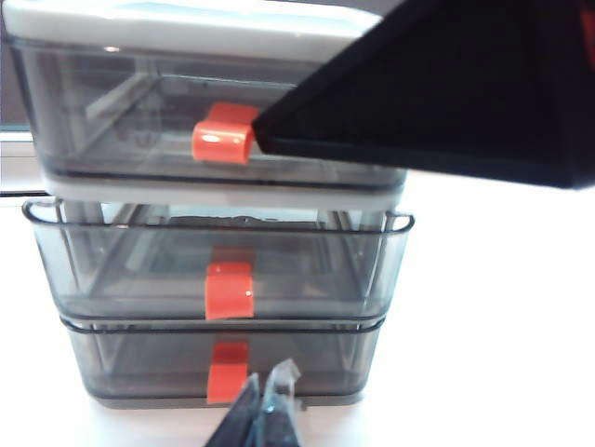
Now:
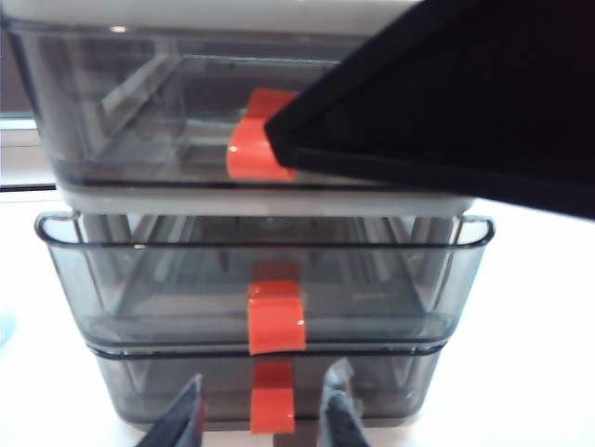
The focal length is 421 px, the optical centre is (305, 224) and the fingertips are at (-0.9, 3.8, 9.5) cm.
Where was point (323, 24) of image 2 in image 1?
[283, 50]
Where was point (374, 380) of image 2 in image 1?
[322, 358]
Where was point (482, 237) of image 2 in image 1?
[406, 226]
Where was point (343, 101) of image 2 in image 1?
[315, 101]
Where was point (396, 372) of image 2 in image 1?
[342, 349]
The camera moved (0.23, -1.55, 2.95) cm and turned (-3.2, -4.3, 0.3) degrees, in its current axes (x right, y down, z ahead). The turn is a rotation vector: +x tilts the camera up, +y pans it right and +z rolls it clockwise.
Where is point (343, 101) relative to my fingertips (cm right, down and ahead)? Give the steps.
In image 1: (315, 101)
Lens distortion: small
Without the rotation = (315, 101) rotated by (3.2, 4.3, -0.3) degrees = (346, 74)
Parallax in y = 74 - 101 = -27 px
Pixels from centre = 74 - 224 = -150 px
Depth = (focal length * move down - pixels from centre * move ahead) / parallax = (421 * (-1.55) - (-150) * 2.95) / (-27) = (-652.55 - (-442.5)) / (-27) = -210.05 / (-27) = 7.8 cm
Right of the camera = (x - centre x) * depth / focal length = (343 - 305) * 7.8 / 421 = 0.7 cm
Down from the camera = (y - centre y) * depth / focal length = (101 - 224) * 7.8 / 421 = -2.3 cm
From the fingertips = (right, down, depth) - fingertips = (0.7, -2.3, 7.8) - (-0.9, 3.8, 9.5) = (1.6, -6.1, -1.7) cm
Between the fingers? no
